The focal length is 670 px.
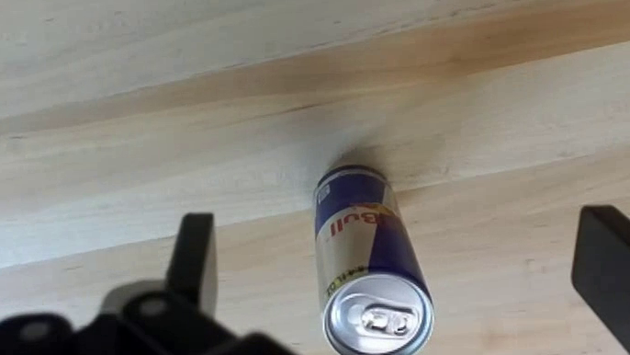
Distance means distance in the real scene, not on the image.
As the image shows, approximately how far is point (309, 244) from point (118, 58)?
0.173 m

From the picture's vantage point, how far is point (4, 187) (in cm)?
42.6

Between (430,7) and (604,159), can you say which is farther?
(604,159)

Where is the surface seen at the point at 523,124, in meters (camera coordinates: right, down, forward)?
(0.128, -0.033, 0.424)

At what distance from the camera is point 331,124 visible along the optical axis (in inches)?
16.50

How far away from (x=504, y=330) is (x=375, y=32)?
231 millimetres

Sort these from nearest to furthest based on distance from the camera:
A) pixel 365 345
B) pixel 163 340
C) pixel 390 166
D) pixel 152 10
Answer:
1. pixel 163 340
2. pixel 365 345
3. pixel 152 10
4. pixel 390 166

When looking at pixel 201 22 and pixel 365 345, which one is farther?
pixel 201 22

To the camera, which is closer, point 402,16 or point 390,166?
point 402,16

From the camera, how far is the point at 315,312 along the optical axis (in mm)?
471

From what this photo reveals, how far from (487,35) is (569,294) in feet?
0.630

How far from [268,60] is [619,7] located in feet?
0.675

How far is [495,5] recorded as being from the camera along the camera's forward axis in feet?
1.298

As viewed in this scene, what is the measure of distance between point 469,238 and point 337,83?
0.456ft

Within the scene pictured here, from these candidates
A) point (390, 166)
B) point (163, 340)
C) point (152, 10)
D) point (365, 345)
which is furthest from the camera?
point (390, 166)

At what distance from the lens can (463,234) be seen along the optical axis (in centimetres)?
45.2

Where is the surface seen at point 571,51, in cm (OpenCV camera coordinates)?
(15.2, -7.5, 40.8)

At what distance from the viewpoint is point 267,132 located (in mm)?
420

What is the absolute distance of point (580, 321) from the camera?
0.481m

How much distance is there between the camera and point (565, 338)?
486 mm

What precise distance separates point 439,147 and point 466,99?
0.112 ft

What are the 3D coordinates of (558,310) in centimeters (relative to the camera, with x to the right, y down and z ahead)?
(16.7, 9.1, 47.7)

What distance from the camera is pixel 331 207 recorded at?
1.250 ft
